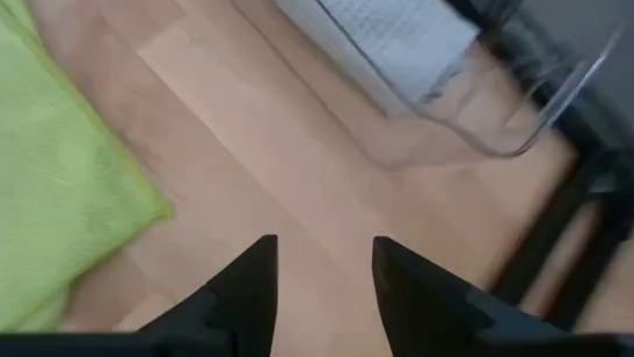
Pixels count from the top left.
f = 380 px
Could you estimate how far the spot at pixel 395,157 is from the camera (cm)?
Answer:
Its depth is about 29.7 centimeters.
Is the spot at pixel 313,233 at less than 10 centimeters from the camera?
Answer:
no
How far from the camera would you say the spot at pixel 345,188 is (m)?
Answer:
0.280 meters.
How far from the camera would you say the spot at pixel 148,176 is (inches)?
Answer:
The depth is 9.4 inches.
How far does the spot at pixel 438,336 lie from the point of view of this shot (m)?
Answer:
Its depth is about 0.071 meters.
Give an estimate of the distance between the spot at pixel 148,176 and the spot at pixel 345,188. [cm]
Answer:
Approximately 13.6 centimeters.
